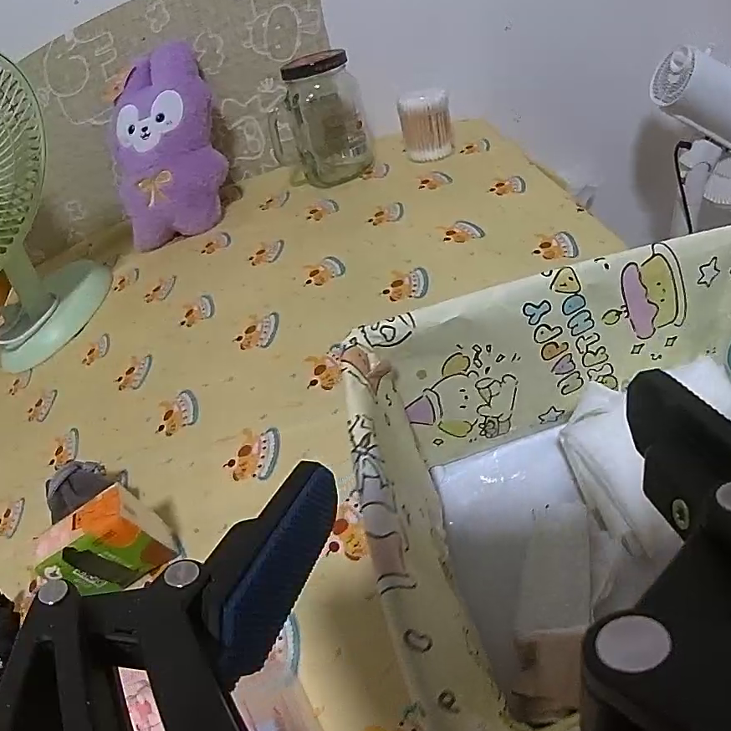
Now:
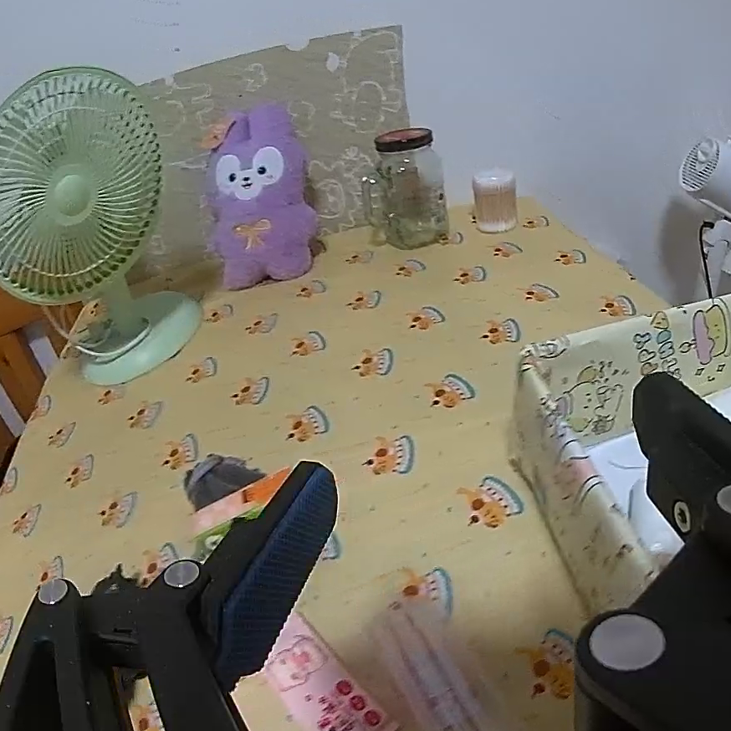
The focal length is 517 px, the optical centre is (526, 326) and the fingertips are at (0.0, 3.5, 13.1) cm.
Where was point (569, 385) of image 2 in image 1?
[430, 381]
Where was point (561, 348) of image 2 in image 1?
[405, 331]
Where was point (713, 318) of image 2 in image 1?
[654, 273]
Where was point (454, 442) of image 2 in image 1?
[322, 438]
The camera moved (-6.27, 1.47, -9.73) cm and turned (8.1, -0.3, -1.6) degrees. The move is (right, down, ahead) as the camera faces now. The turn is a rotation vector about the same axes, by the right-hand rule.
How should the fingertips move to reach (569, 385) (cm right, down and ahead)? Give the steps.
Match in image 1: (430, 381)
Lens distortion: small
With the camera's turn undone = (430, 381) rotated by (-8.1, 0.3, 1.6) degrees = (428, 454)
Disparity in x = 428 - 569 = -141 px
Pixels from centre = 428 - 526 = -98 px
Depth = (focal length · move right - pixels from centre · move ahead) / disparity = (517 · (-6.27) - (-98) · (-9.73)) / (-141) = (-3241.59 - 953.54) / (-141) = -4195.13 / (-141) = 29.8 cm
Right of the camera = (x - centre x) · depth / focal length = (569 - 526) · 29.8 / 517 = 2.5 cm
Down from the camera = (y - centre y) · depth / focal length = (385 - 326) · 29.8 / 517 = 3.4 cm
From the fingertips = (right, down, depth) - fingertips = (2.5, 3.4, 29.8) - (0.0, 3.5, 13.1) = (2.5, -0.1, 16.7) cm
Between the fingers? no
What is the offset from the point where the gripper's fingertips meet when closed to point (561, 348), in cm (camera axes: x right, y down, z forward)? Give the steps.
Match in image 1: (405, 331)
Lens distortion: small
With the camera's turn undone = (405, 331) rotated by (-8.1, 0.3, 1.6) degrees = (405, 401)
Disparity in x = 405 - 561 = -156 px
Pixels from centre = 405 - 526 = -121 px
Depth = (focal length · move right - pixels from centre · move ahead) / disparity = (517 · (-6.27) - (-121) · (-9.73)) / (-156) = (-3241.59 - 1177.33) / (-156) = -4418.92 / (-156) = 28.3 cm
Right of the camera = (x - centre x) · depth / focal length = (561 - 526) · 28.3 / 517 = 1.9 cm
Down from the camera = (y - centre y) · depth / focal length = (348 - 326) · 28.3 / 517 = 1.2 cm
From the fingertips = (right, down, depth) - fingertips = (1.9, 1.2, 28.3) - (0.0, 3.5, 13.1) = (1.9, -2.3, 15.2) cm
Between the fingers? no
